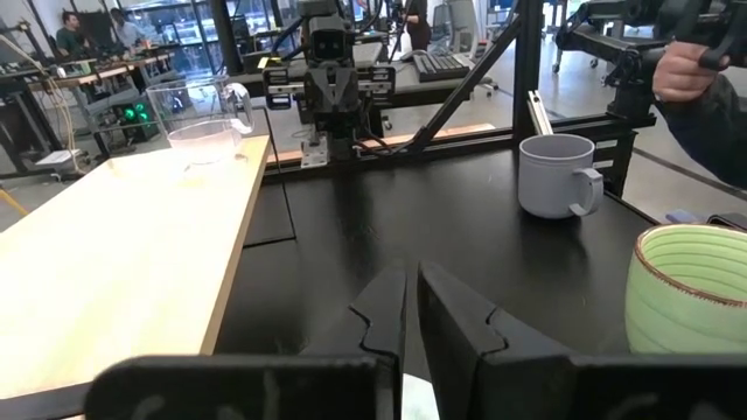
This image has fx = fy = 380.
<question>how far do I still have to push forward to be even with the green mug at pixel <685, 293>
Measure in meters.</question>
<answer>0.094 meters.</answer>
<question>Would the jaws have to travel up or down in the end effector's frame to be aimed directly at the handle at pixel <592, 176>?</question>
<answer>Down.</answer>
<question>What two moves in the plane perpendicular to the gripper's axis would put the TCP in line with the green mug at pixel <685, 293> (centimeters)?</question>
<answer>Right by 17.1 centimeters / down by 6.3 centimeters.</answer>
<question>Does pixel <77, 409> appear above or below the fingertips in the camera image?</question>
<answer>Below.</answer>
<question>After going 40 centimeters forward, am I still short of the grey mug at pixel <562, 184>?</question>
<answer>No.</answer>
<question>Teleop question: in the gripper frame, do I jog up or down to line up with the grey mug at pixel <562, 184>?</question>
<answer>Down.</answer>
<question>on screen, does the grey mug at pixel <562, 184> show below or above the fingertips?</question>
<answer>Above.</answer>
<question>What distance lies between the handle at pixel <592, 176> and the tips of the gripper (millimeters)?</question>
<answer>391 millimeters.</answer>
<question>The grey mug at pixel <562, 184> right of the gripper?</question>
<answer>Yes.</answer>
